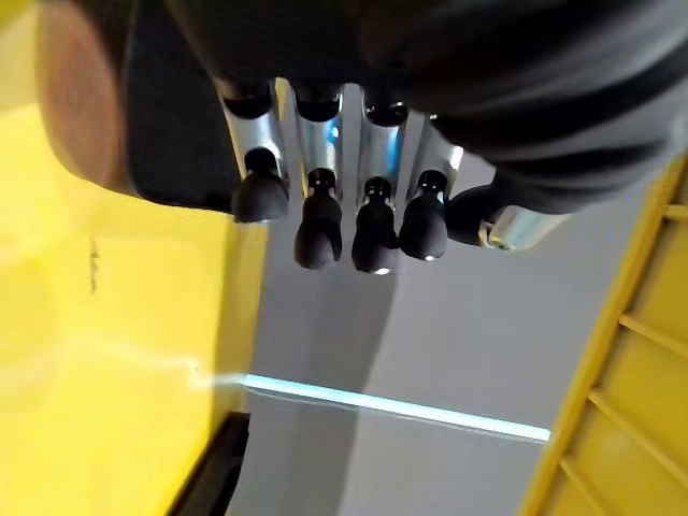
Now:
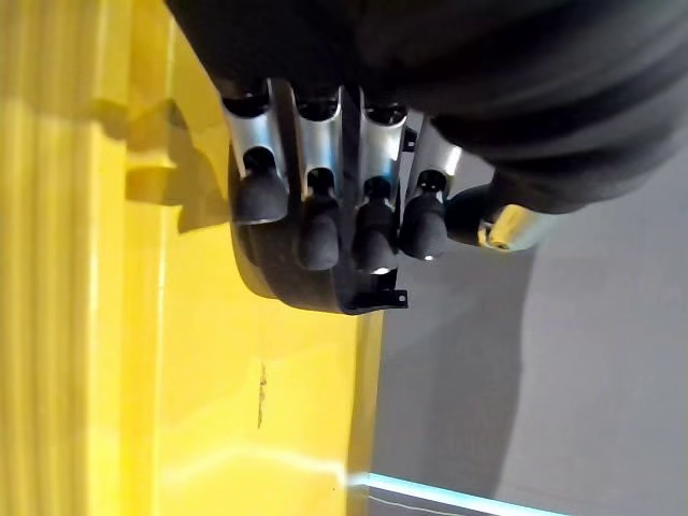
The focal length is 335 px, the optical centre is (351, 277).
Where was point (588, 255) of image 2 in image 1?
hidden
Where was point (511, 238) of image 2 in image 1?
on the gripper
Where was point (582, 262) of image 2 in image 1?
hidden
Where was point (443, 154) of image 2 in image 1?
on the gripper
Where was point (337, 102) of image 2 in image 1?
on the gripper
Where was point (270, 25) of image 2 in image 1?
on the gripper
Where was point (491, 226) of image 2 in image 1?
on the gripper
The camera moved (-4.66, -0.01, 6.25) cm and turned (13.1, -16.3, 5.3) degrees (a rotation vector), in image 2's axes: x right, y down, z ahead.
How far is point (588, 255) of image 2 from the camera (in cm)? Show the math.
Match in image 1: hidden, so can't triangulate
Estimated depth ≈ 62.6 cm
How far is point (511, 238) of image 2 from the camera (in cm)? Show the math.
Match in image 1: it moves with the camera, so can't triangulate
Estimated depth ≈ 10.1 cm
